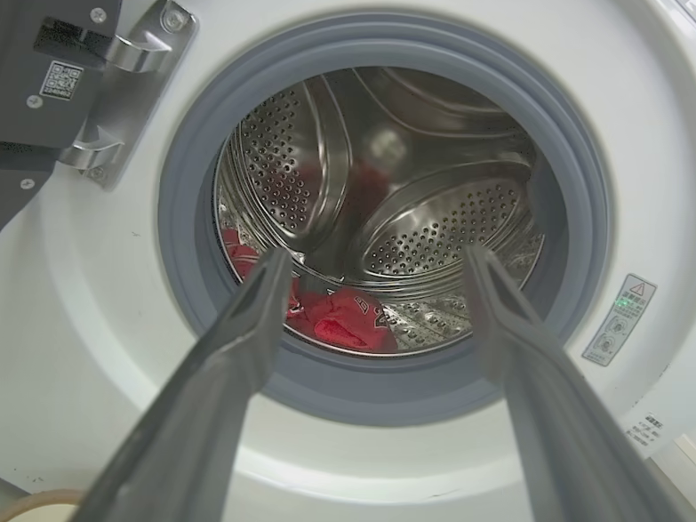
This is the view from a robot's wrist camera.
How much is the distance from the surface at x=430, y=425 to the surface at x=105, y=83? about 15.1 inches
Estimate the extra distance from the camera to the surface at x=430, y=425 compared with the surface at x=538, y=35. about 6.4 inches
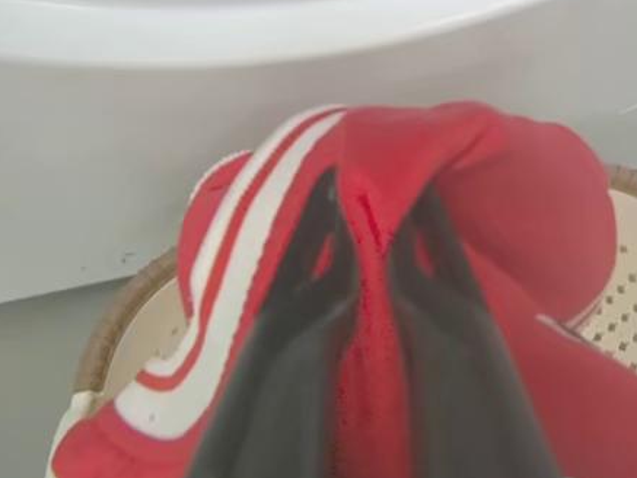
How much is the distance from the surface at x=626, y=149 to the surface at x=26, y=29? about 12.6 inches
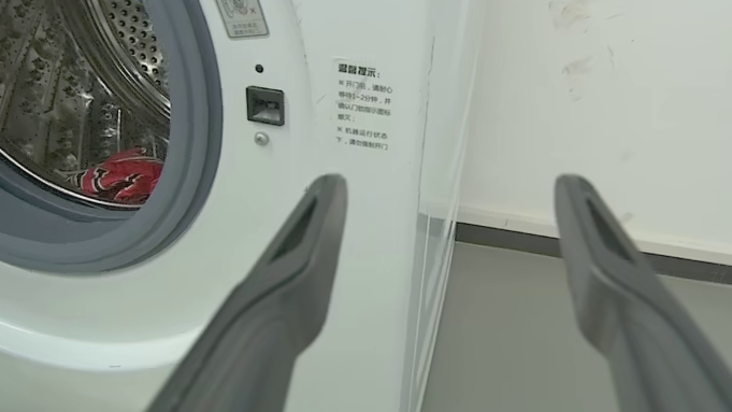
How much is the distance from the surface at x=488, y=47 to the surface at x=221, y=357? about 32.8 inches
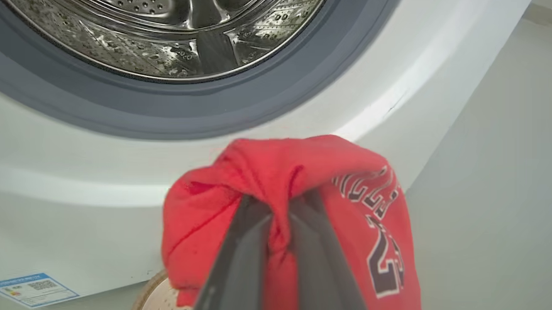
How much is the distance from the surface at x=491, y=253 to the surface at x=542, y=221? about 6.1 inches
